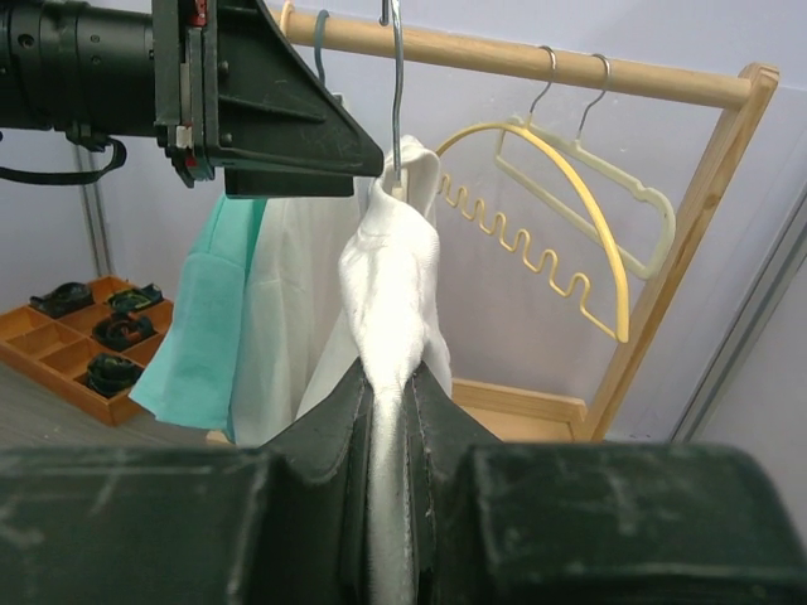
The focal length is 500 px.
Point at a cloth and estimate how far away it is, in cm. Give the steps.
Location: (183, 387)
Endpoints: (177, 424), (213, 209)
Size in the image = √((213 − 177)² + (424 − 209)²) = 218 px
Real size ≈ 17.6 cm
Depth = focal length × real size / size in the image = 500 × 17.6 / 218 = 40.4 cm
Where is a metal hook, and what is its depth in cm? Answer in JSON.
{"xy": [607, 68], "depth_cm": 46.5}
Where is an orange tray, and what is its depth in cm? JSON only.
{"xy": [48, 349], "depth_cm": 82.8}
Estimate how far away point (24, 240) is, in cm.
90.9
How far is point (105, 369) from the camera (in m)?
0.738
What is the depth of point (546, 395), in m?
0.863
